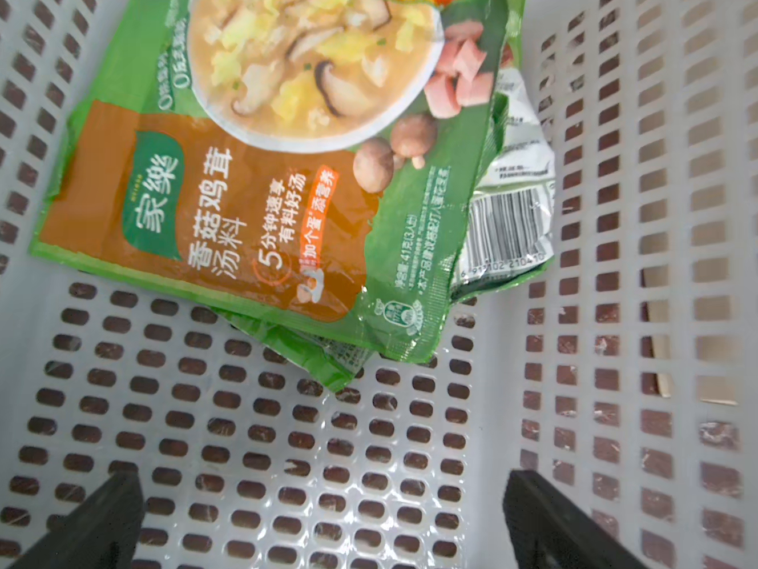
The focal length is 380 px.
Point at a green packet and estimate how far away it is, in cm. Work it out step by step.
Location: (272, 151)
Endpoints: (96, 78), (475, 181)
Span in pixels = √((475 − 96)² + (181 − 78)²) = 393 px
Physical span ≈ 15.5 cm
Depth = focal length × physical span / span in pixels = 380 × 15.5 / 393 = 15.0 cm
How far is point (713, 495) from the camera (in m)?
0.10
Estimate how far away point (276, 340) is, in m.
0.15
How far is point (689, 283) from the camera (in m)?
0.11
